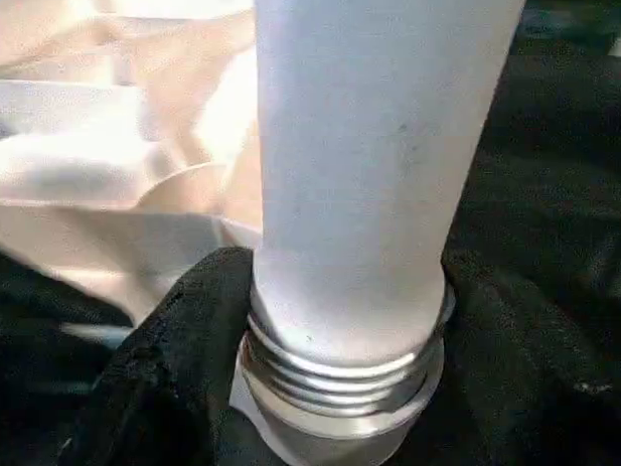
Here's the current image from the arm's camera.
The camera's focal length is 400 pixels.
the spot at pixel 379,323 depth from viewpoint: 3.2 inches
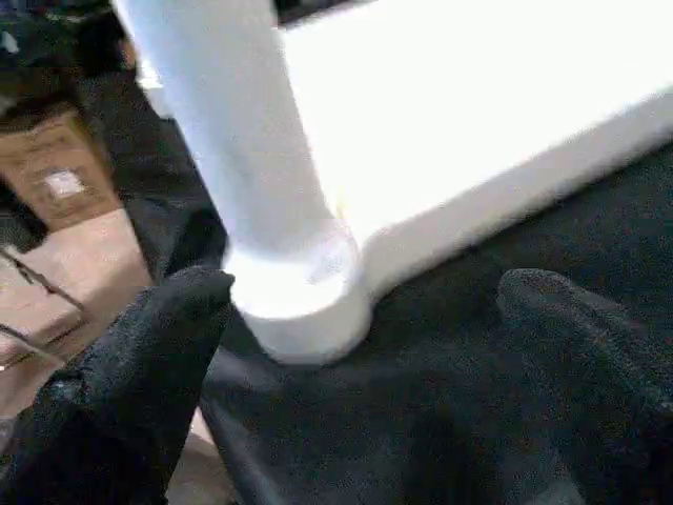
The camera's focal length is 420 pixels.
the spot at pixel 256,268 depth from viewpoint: 6.2 inches
